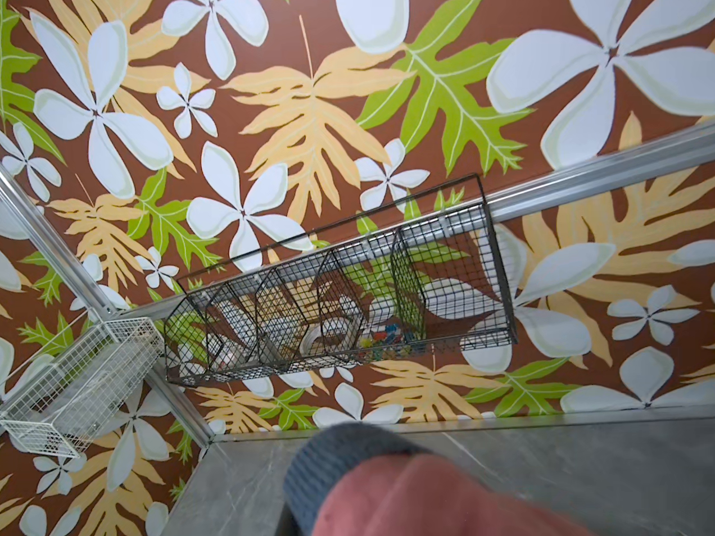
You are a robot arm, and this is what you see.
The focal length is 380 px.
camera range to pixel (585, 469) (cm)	58.7
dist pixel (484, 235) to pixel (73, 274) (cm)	83.5
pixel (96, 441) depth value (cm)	75.4
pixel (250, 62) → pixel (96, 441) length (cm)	78.9
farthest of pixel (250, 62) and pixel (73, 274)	pixel (73, 274)
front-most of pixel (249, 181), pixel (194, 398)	pixel (249, 181)
